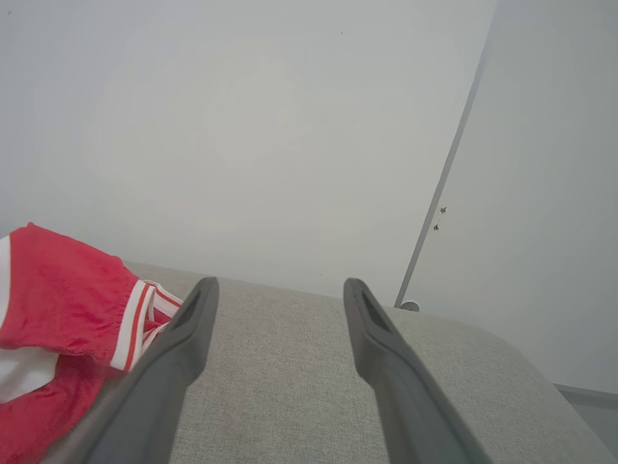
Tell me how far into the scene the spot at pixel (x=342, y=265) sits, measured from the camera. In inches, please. It's 25.1in away.
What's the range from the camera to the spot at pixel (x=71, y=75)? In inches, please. 19.0in, roughly.
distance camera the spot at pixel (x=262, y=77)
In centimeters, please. Roughly 50.6cm from the viewpoint.
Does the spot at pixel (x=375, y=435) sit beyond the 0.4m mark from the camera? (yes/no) No.
